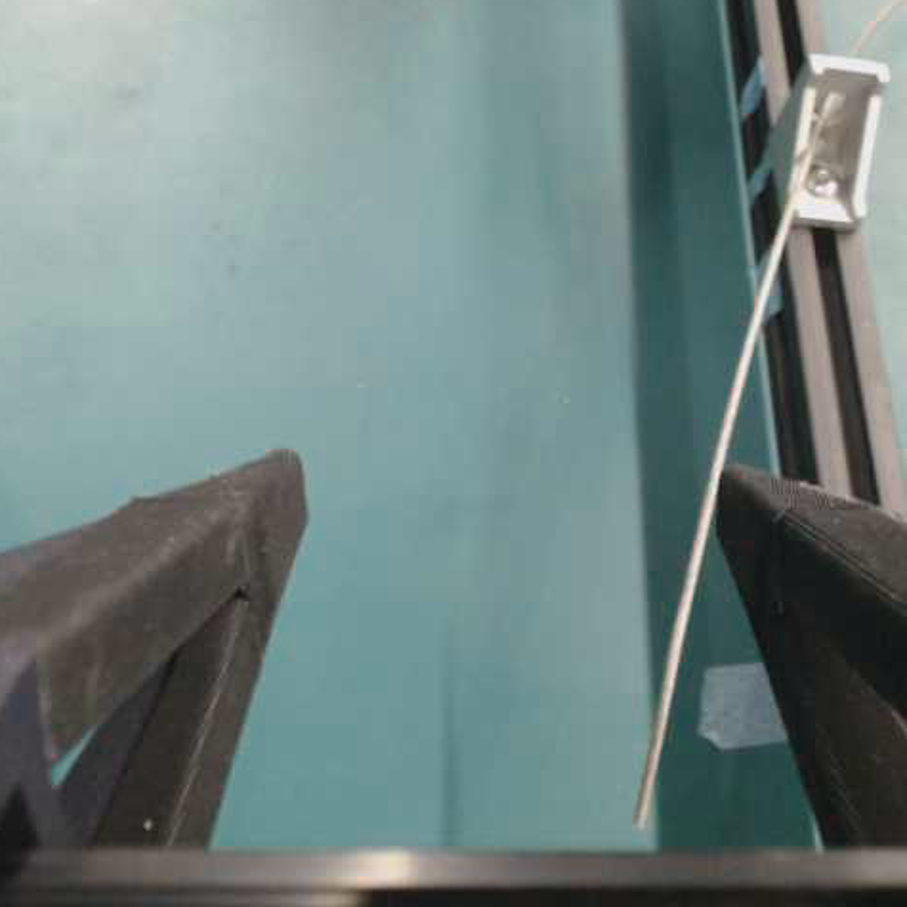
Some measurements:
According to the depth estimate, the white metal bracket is 282 millimeters from the camera.
